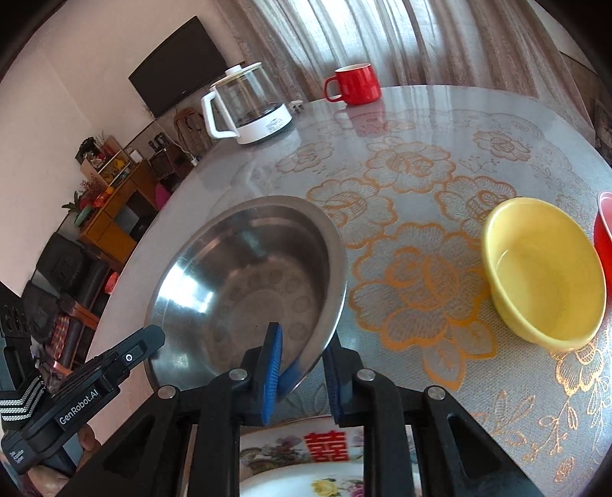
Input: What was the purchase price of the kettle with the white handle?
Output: The purchase price of the kettle cannot be determined from the photo.
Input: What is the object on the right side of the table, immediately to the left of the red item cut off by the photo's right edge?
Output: It is a yellow bowl.
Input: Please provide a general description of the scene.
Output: The photo shows a domestic room viewed over a table with a floral-patterned covering, on which various pieces of kitchenware are arranged. A black gripper extends into the view from the bottom edge. Curtains, a wall-mounted screen and wooden furniture are visible in the background.
Input: Quick one: how much further out is the desk @ (420,161) than the surface at (305,325), in m?
Output: My estimate is 0.071 m.
